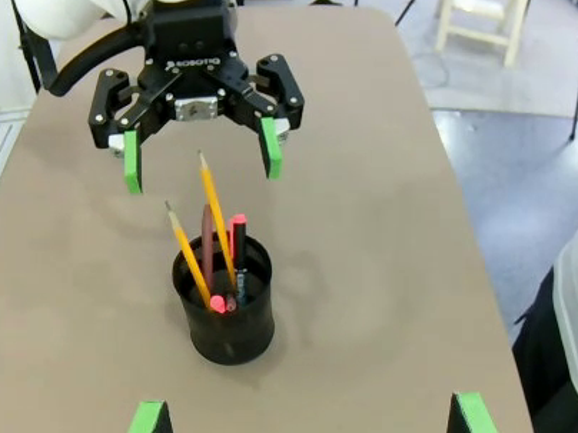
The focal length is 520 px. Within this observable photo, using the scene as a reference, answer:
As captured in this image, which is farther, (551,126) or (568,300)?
(551,126)

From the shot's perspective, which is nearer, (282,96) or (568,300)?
(282,96)

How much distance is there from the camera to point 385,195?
2.019 feet

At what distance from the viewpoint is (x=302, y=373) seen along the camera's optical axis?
465mm

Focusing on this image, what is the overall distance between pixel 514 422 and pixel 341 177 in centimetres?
34.8

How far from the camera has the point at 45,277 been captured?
1.745 feet

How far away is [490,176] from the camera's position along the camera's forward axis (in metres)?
2.02

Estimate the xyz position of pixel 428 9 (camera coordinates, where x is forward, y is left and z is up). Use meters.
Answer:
(3.012, -0.862, 1.319)

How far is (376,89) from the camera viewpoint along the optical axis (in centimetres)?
75.9

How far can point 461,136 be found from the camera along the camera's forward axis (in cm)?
218.3

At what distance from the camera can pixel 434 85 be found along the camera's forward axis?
7.973 ft

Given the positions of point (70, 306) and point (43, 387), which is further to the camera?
point (70, 306)

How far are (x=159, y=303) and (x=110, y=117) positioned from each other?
22.4 cm

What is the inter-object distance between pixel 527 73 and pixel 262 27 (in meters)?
2.21

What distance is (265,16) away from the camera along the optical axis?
909 mm

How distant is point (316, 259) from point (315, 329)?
0.277 feet

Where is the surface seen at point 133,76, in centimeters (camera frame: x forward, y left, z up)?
(78.5, 24.6, 22.7)

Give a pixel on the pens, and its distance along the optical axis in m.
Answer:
[208,245], 0.430 m
